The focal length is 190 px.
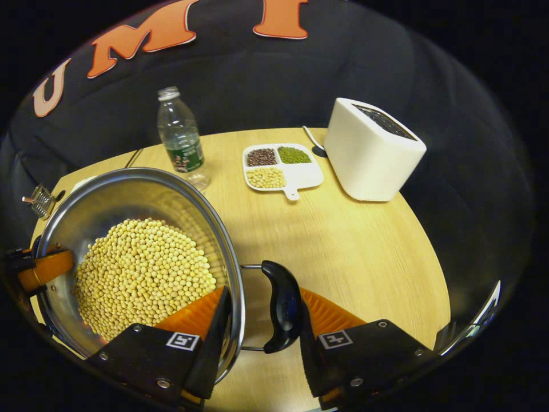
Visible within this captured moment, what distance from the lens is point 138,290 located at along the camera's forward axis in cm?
14.7

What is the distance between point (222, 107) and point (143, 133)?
27.2 cm

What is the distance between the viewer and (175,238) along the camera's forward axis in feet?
0.630

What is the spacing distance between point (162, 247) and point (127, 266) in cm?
5.6

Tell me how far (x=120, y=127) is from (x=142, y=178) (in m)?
0.484

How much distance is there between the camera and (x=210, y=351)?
6.0 centimetres

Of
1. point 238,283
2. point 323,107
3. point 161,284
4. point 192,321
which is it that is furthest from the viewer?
point 323,107

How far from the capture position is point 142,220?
0.198m

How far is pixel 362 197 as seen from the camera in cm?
35.8

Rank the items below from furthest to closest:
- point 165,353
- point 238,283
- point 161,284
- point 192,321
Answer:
point 161,284 > point 238,283 > point 192,321 > point 165,353

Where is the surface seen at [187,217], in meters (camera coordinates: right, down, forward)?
(-0.092, 0.013, 0.186)

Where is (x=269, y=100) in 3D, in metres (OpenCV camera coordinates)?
(-0.003, -0.378, 0.508)

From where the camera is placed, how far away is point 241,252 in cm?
28.4

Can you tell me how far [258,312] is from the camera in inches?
8.66

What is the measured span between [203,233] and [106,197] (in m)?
0.148

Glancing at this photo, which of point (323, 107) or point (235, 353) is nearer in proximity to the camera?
point (235, 353)

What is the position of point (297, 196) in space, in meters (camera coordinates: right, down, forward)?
(0.043, -0.021, 0.356)

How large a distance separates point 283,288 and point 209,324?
0.062 meters

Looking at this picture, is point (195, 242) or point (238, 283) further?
point (195, 242)

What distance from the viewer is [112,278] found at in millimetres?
145

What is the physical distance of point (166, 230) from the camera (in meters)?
0.195

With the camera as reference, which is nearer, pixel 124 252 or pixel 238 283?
pixel 238 283

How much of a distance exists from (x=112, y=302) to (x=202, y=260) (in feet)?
0.449
